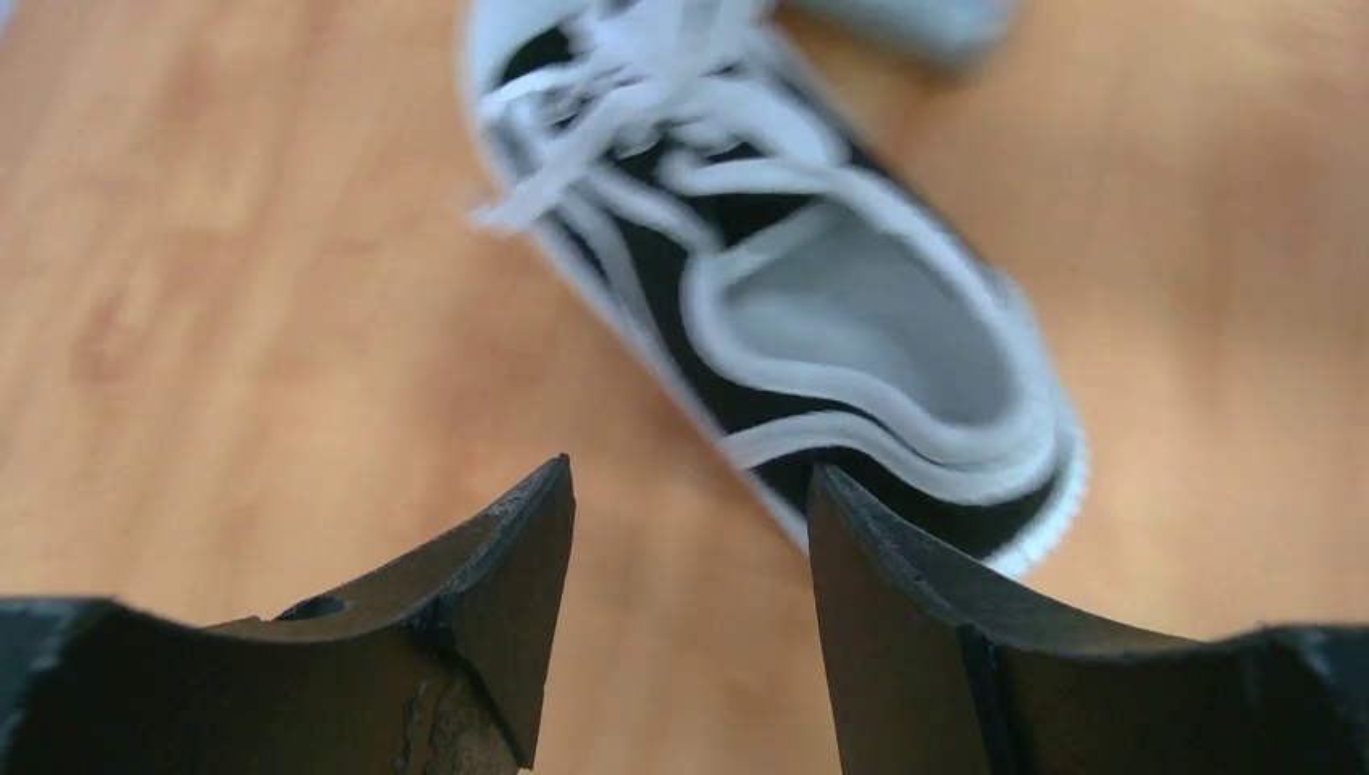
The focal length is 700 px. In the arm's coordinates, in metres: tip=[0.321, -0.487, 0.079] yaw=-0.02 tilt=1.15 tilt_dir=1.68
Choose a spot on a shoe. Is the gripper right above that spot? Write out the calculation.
Shoe: at (828, 331)
Going straight down, the gripper lands at: (746, 501)
Error right in the image ≈ 0.030 m
Error up in the image ≈ 0.028 m
Image right, in the arm's axes = (cos(yaw), sin(yaw)) = (cos(-0.02), sin(-0.02)) = (1.000, -0.020)
Image up, in the arm's axes = (-sin(yaw), cos(yaw)) = (0.020, 1.000)
Move = error right · image right + error up · image up = 0.030 · (1.000, -0.020) + 0.028 · (0.020, 1.000) = (0.031, 0.027) m
New position = tip + move = (0.321, -0.487) + (0.031, 0.027) = (0.352, -0.460) m
Distance to move = √(0.031² + 0.027²) = 0.041 m
Lined up (within 0.02 m)? 0.041 ≥ 0.02, so no
